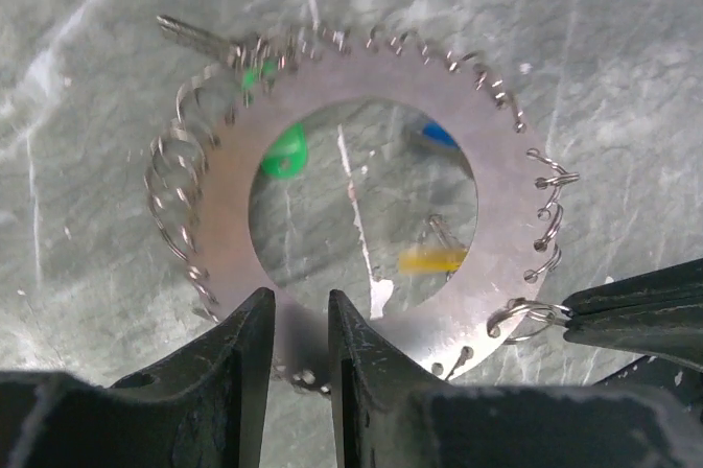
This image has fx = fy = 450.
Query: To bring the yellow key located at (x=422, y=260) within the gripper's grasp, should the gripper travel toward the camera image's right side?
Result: Yes
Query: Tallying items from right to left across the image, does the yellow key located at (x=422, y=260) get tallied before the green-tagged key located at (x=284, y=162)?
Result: Yes
